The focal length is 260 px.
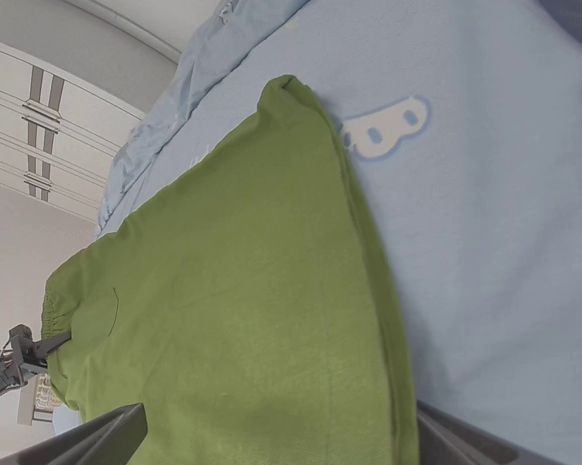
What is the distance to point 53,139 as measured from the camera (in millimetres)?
1151

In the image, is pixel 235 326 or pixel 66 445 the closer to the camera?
pixel 66 445

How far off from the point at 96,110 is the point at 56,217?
1568mm

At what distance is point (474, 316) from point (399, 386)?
32 millimetres

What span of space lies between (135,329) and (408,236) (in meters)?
0.203

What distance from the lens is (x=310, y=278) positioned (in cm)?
10.6

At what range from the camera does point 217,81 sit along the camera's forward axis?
16.92 inches

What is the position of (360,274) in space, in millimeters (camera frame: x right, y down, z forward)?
(26, 15, 96)

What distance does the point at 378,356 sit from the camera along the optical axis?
77 millimetres

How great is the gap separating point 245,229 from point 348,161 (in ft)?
0.219

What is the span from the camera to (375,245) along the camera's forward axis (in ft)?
0.329

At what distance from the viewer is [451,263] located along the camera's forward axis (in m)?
0.079

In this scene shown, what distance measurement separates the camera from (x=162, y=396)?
0.385 ft

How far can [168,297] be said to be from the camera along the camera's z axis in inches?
6.58

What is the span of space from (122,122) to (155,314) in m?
1.386

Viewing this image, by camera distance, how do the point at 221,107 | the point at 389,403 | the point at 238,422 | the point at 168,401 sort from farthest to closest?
the point at 221,107, the point at 168,401, the point at 238,422, the point at 389,403

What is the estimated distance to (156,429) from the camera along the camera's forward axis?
0.347ft

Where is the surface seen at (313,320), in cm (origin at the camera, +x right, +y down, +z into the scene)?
(0.9, 3.4, 9.7)

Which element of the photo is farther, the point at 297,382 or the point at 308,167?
the point at 308,167

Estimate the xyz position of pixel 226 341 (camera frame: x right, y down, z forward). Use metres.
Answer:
(-0.031, 0.053, 0.117)

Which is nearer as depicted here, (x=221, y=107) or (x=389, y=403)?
(x=389, y=403)

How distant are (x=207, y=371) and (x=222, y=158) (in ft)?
0.476

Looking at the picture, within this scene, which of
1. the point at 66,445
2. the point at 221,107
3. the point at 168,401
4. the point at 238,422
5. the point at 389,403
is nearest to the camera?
the point at 66,445
